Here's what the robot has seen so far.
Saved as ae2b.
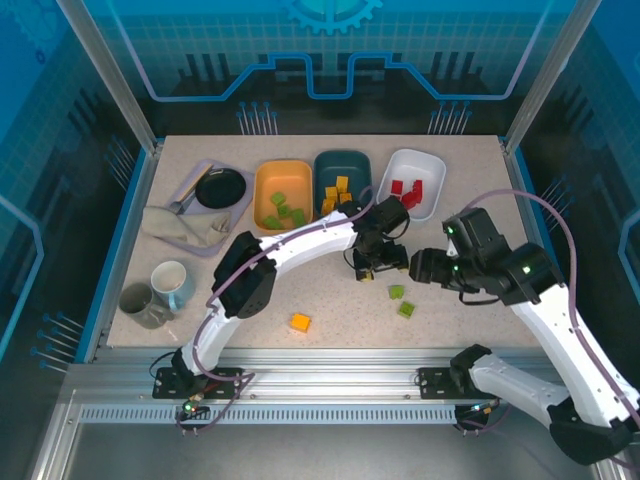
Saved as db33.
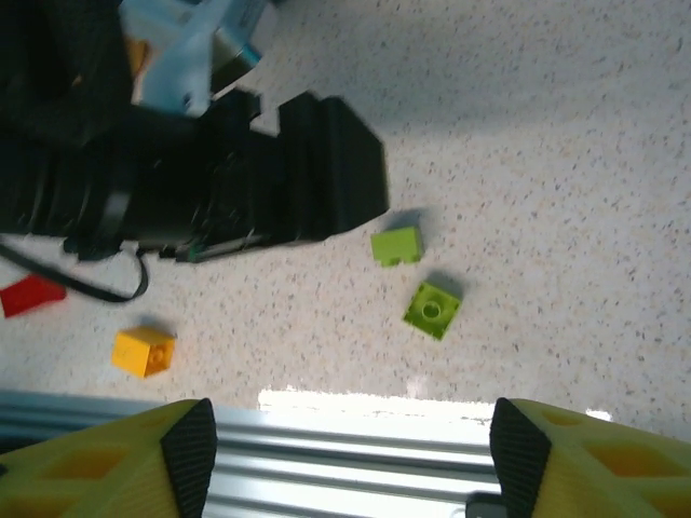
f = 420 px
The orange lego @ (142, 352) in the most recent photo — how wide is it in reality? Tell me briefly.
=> Probably around 5.0 centimeters.
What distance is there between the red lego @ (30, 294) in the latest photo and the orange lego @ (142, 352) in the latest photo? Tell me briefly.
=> The distance is about 15.7 centimeters.
